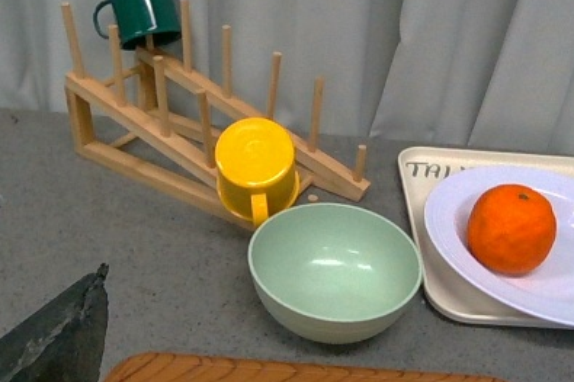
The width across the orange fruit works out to 7.3 cm.
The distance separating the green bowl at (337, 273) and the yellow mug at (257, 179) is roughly 11.1 cm.
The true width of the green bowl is 13.3 cm.
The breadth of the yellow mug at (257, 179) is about 6.4 cm.
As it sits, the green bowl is 5.5 cm tall.
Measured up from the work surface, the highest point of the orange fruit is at 7.2 cm.
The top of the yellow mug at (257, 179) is 12.0 cm above the work surface.
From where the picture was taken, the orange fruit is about 49.7 cm away.
